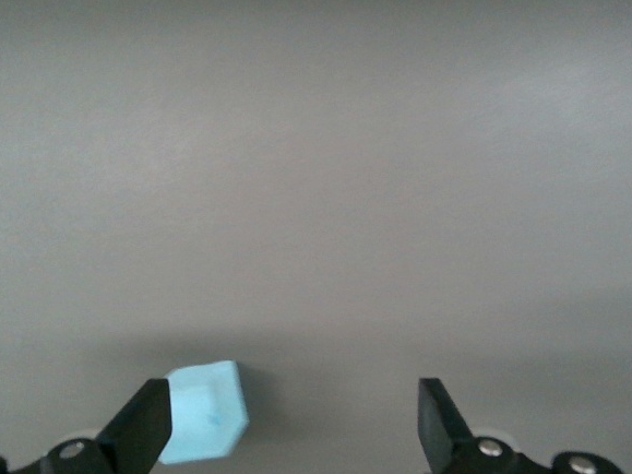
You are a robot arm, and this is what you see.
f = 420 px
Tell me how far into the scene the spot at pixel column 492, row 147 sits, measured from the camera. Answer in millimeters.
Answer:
Depth: 361 millimeters.
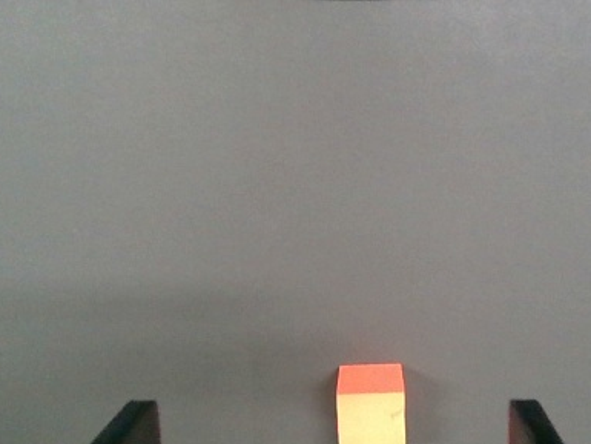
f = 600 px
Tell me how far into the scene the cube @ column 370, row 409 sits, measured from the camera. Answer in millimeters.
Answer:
Depth: 529 millimeters.
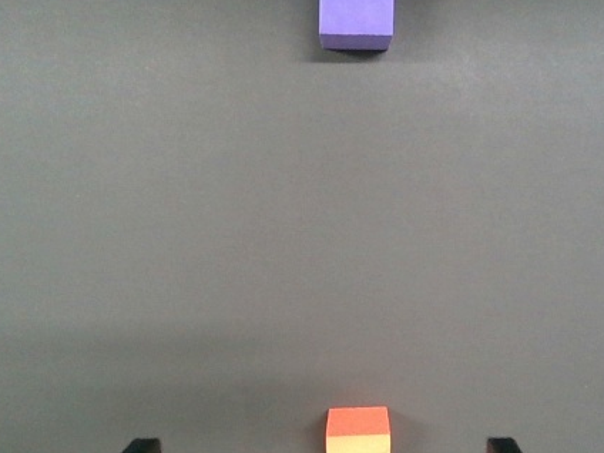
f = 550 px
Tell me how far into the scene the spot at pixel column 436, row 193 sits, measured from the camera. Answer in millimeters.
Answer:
Depth: 529 millimeters.
